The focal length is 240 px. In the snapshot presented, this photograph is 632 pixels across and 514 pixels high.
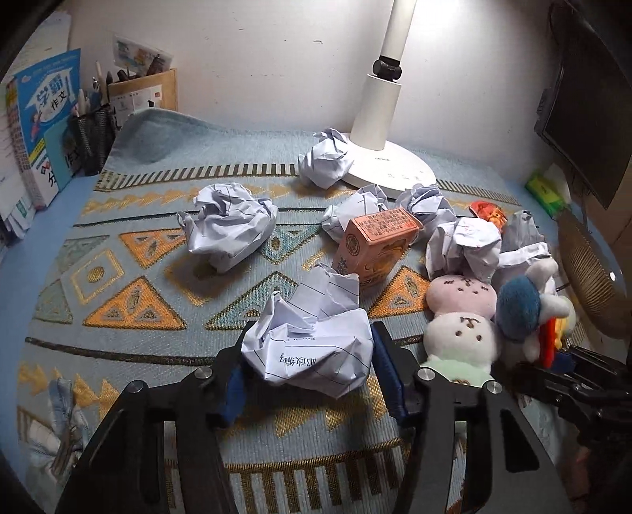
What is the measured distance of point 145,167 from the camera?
230 mm

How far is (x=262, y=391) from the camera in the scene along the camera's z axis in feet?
0.367

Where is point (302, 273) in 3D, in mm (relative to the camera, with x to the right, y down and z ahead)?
(-7, 7, 165)

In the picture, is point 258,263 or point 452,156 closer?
point 258,263

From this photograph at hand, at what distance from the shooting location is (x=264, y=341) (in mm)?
89

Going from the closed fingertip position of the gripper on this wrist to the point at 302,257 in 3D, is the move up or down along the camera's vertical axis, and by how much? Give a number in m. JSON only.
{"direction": "up", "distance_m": 0.039}

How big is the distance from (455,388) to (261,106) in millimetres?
367

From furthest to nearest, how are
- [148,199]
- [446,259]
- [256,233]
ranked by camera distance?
1. [148,199]
2. [446,259]
3. [256,233]

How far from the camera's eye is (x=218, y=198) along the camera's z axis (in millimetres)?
134

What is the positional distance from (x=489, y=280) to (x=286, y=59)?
1.130 feet

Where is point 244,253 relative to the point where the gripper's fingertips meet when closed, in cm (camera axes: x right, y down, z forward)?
(-4.1, -4.1, 1.0)

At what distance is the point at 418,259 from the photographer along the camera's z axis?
19.2cm

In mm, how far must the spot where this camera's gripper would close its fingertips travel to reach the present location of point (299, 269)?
49

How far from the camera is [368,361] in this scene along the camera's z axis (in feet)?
0.333

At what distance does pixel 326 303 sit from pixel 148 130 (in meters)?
0.279

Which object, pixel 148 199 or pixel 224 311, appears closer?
pixel 224 311

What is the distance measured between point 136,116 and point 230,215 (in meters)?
0.208

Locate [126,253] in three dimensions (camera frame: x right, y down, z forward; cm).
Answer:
(-14.8, -0.8, 15.1)

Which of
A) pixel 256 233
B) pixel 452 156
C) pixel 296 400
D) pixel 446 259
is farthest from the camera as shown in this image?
pixel 452 156

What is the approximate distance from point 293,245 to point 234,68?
0.270 meters

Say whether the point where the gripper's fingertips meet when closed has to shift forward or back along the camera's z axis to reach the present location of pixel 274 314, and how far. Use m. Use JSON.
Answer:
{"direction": "back", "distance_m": 0.034}

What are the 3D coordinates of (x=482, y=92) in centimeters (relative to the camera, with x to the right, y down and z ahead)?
(31.0, -31.3, 27.6)

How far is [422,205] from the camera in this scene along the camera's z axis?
0.605ft

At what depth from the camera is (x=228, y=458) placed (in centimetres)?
8.4

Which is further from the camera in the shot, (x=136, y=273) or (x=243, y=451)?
(x=136, y=273)

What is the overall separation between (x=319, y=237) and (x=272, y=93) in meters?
0.241

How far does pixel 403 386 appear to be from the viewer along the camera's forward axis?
7.0 centimetres
